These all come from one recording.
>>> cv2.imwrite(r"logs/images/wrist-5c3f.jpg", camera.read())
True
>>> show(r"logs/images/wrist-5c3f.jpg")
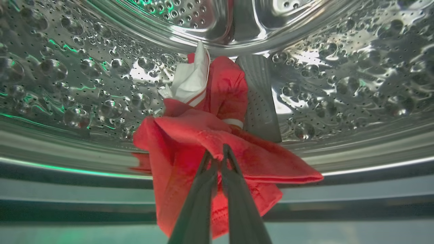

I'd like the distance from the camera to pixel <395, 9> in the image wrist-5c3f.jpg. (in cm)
21.2 centimeters
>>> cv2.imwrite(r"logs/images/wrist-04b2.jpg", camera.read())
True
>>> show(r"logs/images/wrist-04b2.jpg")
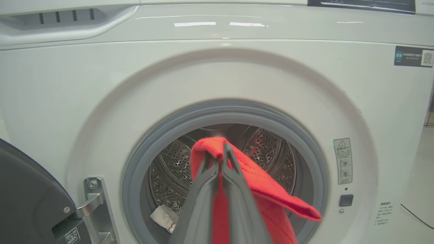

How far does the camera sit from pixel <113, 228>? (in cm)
25.1 centimeters
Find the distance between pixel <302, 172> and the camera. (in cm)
27.3 centimeters
